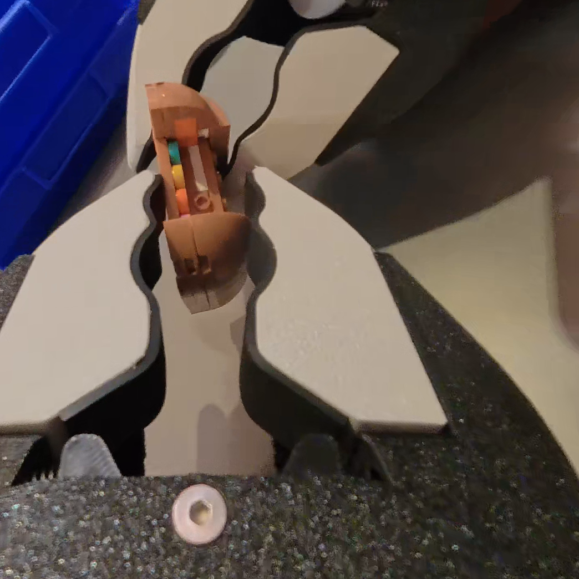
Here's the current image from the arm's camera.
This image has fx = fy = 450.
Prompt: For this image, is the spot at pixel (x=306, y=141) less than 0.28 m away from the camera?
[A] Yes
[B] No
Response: [A]

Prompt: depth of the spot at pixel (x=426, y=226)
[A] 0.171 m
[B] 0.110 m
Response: [A]

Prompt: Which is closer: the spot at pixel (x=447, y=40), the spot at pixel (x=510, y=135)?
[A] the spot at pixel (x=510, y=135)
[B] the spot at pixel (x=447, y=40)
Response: [B]

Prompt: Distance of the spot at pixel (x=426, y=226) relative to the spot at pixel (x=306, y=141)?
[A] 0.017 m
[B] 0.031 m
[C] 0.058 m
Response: [C]

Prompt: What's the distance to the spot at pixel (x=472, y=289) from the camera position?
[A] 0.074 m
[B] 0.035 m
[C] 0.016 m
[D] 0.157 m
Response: [D]

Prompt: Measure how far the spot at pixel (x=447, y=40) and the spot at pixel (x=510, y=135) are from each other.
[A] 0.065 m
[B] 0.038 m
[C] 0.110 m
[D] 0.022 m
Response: [A]

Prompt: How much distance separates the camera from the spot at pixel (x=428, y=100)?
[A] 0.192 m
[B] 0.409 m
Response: [A]

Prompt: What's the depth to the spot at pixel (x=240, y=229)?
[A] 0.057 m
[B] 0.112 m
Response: [B]

